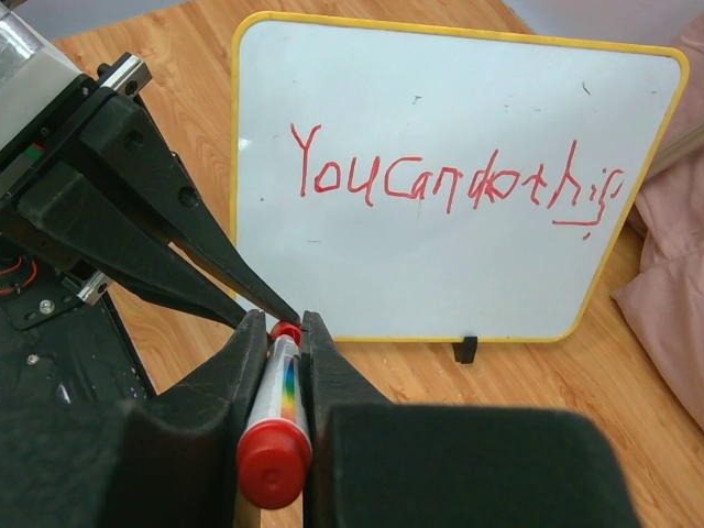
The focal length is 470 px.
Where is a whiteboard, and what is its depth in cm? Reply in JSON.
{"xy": [444, 147], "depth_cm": 37.2}
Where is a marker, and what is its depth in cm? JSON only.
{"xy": [273, 451], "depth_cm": 6.9}
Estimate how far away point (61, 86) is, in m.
0.161
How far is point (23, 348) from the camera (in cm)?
44.3
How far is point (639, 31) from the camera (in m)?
0.610
